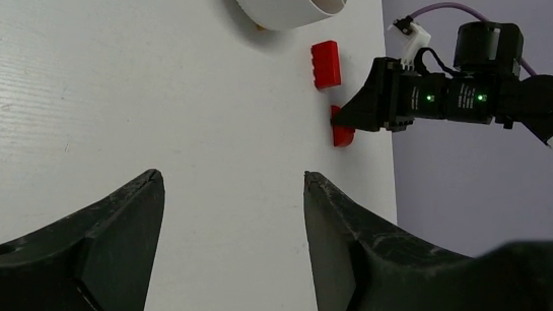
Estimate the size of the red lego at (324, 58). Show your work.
True size: about 6.5 cm
Opposite edges: (323, 42), (328, 87)
Size in pixels = sqrt((328 - 323)^2 + (87 - 42)^2) = 45 px
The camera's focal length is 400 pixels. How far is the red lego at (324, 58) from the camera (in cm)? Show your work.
Distance = focal length * true size / size in pixels = 400 * 6.5 / 45 = 57.8 cm
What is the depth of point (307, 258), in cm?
51.6
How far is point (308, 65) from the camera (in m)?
0.573
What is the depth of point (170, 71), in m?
0.378
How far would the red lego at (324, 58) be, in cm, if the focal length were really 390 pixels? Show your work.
Distance = focal length * true size / size in pixels = 390 * 6.5 / 45 = 56.3 cm
